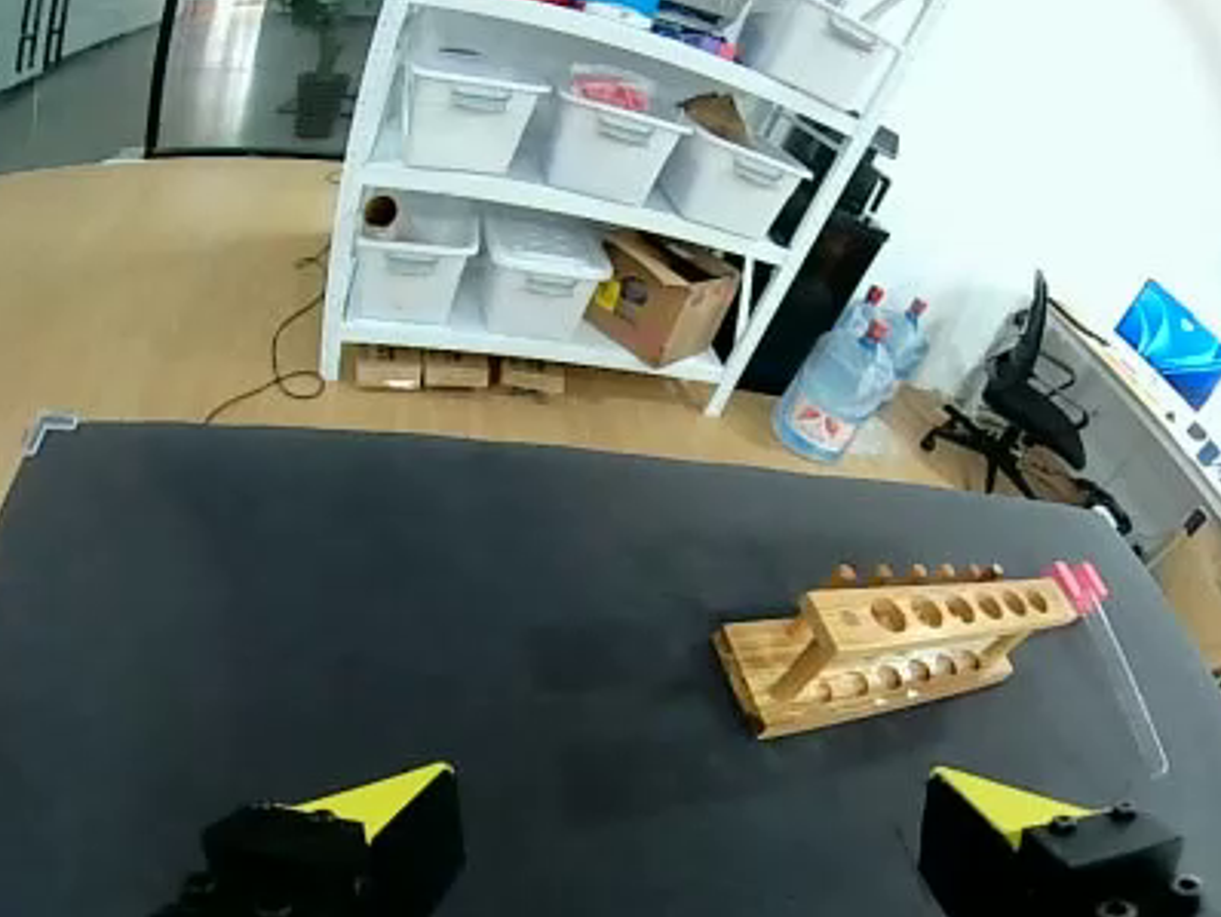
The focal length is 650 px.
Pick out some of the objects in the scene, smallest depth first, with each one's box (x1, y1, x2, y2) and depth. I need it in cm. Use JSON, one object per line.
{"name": "wooden test tube rack", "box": [715, 564, 1077, 739], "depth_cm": 30.0}
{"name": "white plastic storage bin", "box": [402, 46, 549, 172], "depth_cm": 105.2}
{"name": "white plastic storage bin", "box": [546, 89, 687, 205], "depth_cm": 123.4}
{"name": "white metal shelf", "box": [359, 120, 785, 264], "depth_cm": 123.4}
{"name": "white plastic storage bin", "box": [353, 196, 479, 325], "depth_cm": 133.9}
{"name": "white plastic storage bin", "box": [660, 123, 810, 236], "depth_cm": 135.5}
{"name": "white plastic storage bin", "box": [476, 212, 610, 340], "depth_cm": 142.6}
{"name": "white metal shelf", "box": [344, 282, 724, 383], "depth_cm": 148.7}
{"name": "cardboard box", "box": [353, 343, 423, 389], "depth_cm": 149.4}
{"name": "cardboard box", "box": [423, 350, 491, 389], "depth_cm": 156.9}
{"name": "cardboard box", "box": [586, 230, 739, 368], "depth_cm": 159.6}
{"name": "cardboard box", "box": [497, 359, 564, 396], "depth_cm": 169.6}
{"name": "large plastic water bottle", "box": [773, 319, 896, 463], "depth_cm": 185.1}
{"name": "black office chair", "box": [920, 270, 1089, 497], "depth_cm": 208.0}
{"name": "large plastic water bottle", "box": [890, 297, 930, 383], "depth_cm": 227.0}

